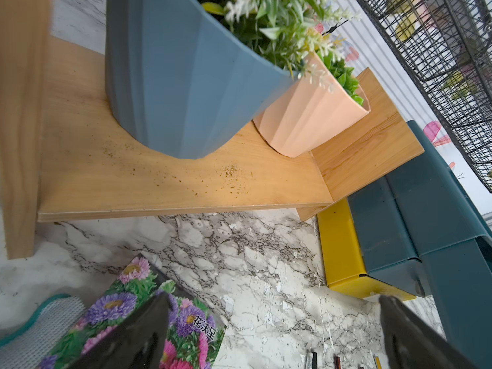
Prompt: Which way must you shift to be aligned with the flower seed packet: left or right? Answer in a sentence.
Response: To bring the tool in line with the flower seed packet, nudge it left.

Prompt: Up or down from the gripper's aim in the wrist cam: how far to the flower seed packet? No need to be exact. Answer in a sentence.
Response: In the wrist camera image, the vertical offset of the flower seed packet from the gripper's pointing line is 12cm down.

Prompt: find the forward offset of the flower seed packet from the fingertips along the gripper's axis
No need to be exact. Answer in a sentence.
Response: To be level with the flower seed packet, the gripper must still advance 6cm.

